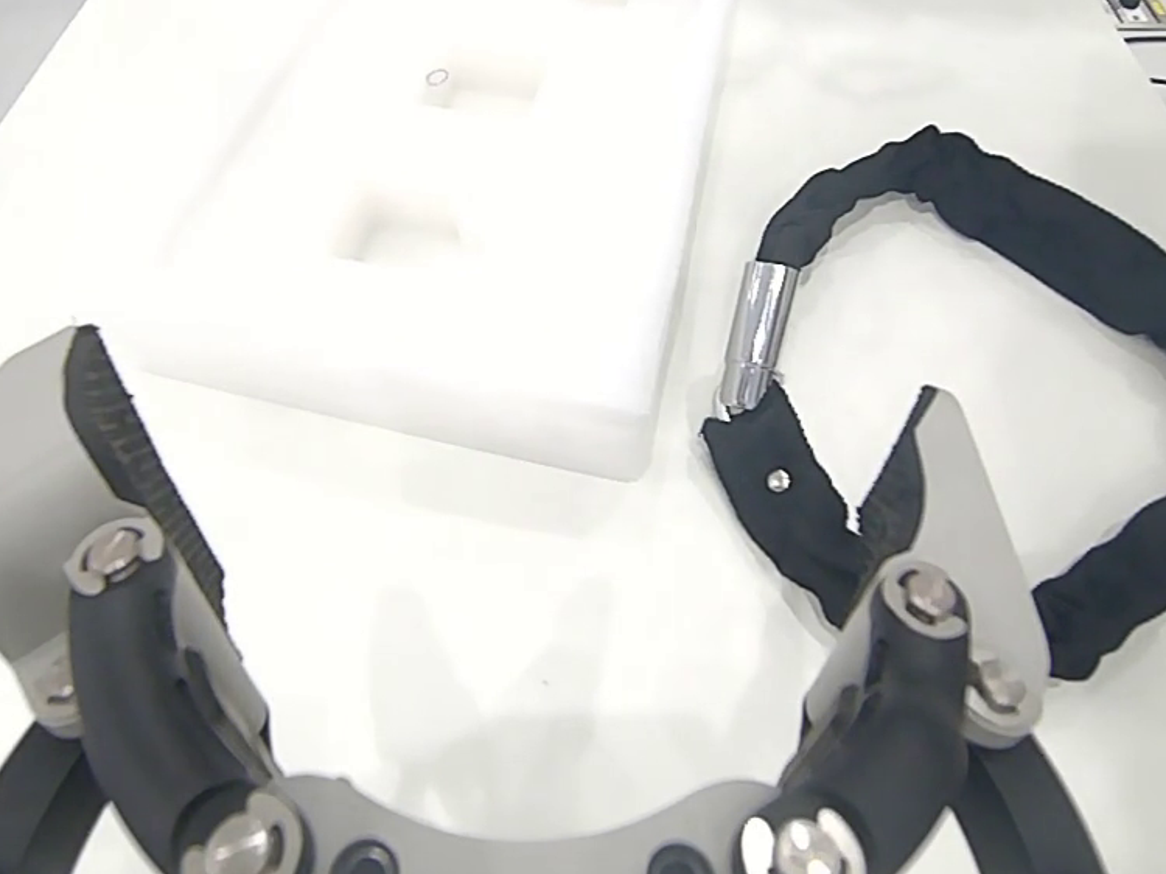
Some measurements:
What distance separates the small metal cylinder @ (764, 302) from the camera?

About 25.8 cm

